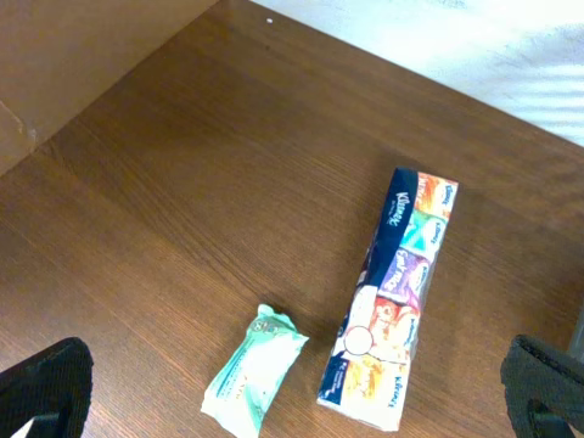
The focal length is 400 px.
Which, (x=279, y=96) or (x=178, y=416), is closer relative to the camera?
(x=178, y=416)

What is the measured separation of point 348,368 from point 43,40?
53.5 centimetres

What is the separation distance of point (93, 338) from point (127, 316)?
41mm

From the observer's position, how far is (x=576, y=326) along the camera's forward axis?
15.76 inches

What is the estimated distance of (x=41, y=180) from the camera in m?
0.546

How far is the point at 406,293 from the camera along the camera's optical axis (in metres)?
0.379

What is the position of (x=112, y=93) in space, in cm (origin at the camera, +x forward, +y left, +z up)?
(61.6, 27.3, 19.2)

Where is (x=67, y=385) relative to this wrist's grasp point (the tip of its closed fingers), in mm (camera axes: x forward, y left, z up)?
(-17, 47, 2)

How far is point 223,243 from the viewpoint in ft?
1.588

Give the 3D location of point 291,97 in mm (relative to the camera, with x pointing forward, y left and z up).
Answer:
(589, 0, 180)

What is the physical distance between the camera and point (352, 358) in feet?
1.169

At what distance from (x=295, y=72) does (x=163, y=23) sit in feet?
0.752

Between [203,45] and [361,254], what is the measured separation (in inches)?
17.39

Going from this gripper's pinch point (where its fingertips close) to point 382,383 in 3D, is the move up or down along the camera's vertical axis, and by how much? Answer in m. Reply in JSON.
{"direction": "down", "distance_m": 0.113}

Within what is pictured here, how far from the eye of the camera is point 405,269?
0.390 m

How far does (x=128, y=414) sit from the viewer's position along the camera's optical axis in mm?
402

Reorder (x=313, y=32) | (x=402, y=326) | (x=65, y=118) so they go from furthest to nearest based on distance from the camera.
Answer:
(x=313, y=32) → (x=65, y=118) → (x=402, y=326)

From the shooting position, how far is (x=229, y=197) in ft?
1.685

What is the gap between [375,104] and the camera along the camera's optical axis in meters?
0.575

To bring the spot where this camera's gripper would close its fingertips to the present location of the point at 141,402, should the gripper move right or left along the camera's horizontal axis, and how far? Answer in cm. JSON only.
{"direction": "left", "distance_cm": 15.6}

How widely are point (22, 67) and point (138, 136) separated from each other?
0.153m

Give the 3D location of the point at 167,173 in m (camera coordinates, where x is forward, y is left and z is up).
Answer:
(0.539, 0.166, 0.061)

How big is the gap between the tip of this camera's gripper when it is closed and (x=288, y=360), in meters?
0.307

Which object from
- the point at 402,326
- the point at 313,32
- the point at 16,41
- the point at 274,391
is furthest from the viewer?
the point at 313,32

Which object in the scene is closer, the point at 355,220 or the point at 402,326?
the point at 402,326

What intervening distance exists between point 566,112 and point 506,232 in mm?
189

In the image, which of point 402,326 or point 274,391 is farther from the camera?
point 274,391
